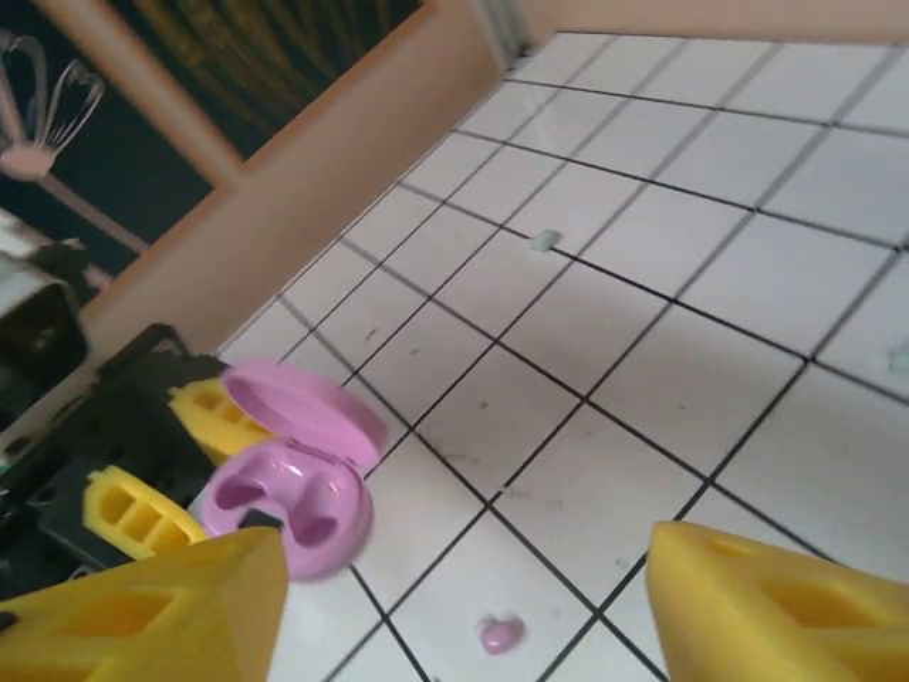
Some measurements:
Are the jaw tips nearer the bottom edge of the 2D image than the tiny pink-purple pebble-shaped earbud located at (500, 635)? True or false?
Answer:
false
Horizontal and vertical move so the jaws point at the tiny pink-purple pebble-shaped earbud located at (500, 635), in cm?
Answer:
2.4 centimetres to the right / 22.1 centimetres down
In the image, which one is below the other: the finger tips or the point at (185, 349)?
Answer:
the finger tips
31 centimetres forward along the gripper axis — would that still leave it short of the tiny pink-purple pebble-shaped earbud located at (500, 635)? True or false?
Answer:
false
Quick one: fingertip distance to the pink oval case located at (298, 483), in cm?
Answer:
10.3 centimetres
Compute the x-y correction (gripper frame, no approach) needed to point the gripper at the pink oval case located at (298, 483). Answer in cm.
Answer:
5.3 centimetres to the left / 4.8 centimetres down
